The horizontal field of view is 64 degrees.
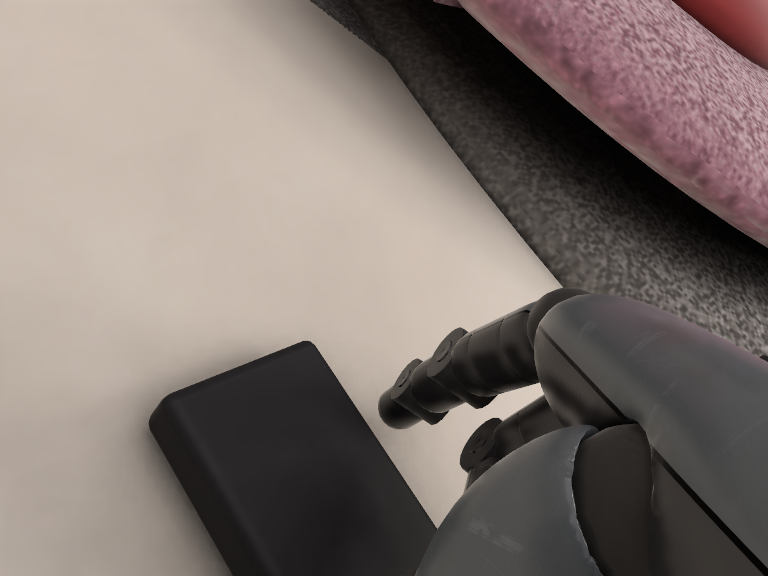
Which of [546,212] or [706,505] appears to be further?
[546,212]

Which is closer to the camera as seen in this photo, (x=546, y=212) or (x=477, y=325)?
(x=477, y=325)

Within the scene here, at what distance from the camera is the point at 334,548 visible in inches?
6.64

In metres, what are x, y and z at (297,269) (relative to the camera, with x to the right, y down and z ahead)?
(-0.036, -0.008, 0.254)

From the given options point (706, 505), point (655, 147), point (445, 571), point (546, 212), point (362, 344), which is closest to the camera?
point (706, 505)

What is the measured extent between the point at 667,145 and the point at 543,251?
0.093 metres

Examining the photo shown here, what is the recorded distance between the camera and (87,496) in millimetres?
158

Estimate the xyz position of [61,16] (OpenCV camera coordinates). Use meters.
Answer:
(-0.139, -0.117, 0.263)

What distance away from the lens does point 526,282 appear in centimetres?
36.1

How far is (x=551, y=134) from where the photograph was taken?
433mm

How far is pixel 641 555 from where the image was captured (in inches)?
2.94

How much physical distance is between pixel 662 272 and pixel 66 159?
0.350 metres

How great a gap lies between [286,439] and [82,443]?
55 mm

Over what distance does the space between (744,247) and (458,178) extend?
0.241 meters

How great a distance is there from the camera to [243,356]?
21.2 centimetres

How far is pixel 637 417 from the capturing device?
0.084 metres

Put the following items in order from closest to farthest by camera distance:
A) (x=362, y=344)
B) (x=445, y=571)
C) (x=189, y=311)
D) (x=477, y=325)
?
(x=445, y=571) < (x=189, y=311) < (x=362, y=344) < (x=477, y=325)

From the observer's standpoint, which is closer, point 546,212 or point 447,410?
point 447,410

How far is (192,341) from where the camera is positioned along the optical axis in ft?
0.668

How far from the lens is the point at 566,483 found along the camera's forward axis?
82 mm

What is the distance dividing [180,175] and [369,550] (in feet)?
0.529

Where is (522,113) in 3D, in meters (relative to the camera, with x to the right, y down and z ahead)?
(0.099, -0.124, 0.433)

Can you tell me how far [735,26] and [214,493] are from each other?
0.456 meters
